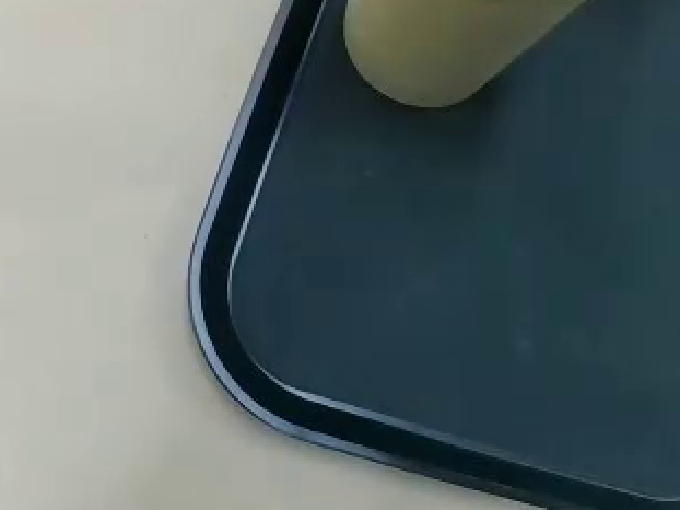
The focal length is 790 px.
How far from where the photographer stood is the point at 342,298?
298mm

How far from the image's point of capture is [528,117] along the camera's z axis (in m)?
0.321

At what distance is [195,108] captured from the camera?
0.998 feet

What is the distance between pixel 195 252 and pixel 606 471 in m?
0.185

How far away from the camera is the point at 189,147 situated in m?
0.302

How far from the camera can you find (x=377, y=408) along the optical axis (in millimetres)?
294

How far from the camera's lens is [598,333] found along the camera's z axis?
0.311m

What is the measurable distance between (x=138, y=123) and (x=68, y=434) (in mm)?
121

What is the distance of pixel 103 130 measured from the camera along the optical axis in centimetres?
29.8

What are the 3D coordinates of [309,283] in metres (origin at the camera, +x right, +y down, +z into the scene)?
(-0.011, 0.011, 0.297)

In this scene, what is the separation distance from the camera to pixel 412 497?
0.294m

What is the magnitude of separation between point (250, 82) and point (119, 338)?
0.109 m

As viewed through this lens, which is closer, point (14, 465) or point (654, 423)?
point (14, 465)

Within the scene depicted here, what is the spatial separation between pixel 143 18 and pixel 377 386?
0.174 m

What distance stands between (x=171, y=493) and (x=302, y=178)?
12.9 centimetres

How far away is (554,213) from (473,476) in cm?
11.1

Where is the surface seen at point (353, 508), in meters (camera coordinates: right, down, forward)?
(0.005, 0.096, 0.290)

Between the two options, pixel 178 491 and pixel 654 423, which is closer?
pixel 178 491

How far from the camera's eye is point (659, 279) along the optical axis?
0.319 meters

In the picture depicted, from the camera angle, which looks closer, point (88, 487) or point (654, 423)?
point (88, 487)

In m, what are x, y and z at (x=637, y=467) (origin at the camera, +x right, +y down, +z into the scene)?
(0.123, 0.087, 0.304)
